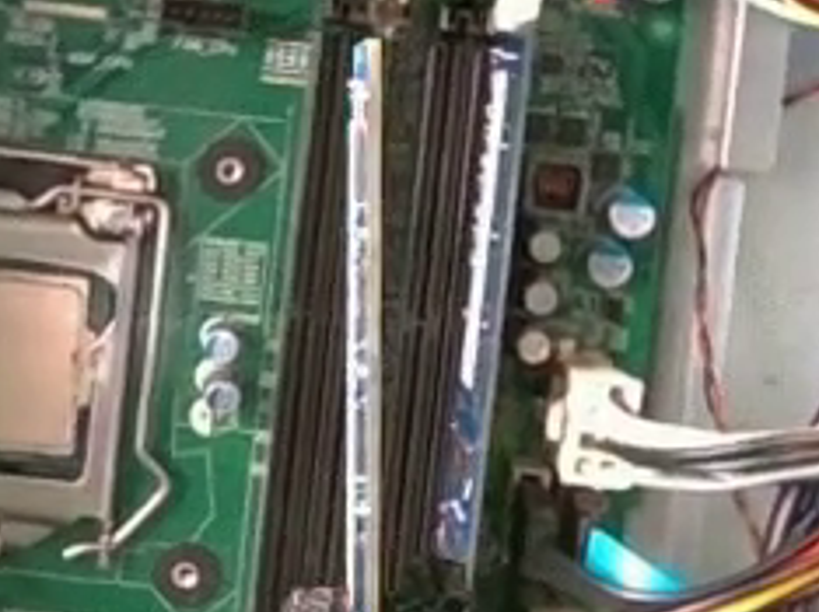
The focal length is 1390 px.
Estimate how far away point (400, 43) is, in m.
0.249
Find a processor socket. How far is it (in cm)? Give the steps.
Location: (19, 264)
Opposite edges: (0, 528), (26, 152)
Apparent size = √((26 − 0)² + (528 − 152)²) = 377 px
Physical size ≈ 6.9 cm
Distance from the camera = focal length × physical size / apparent size = 1390 × 6.9 / 377 = 25.4 cm
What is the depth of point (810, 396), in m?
0.274
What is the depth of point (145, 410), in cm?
25.3
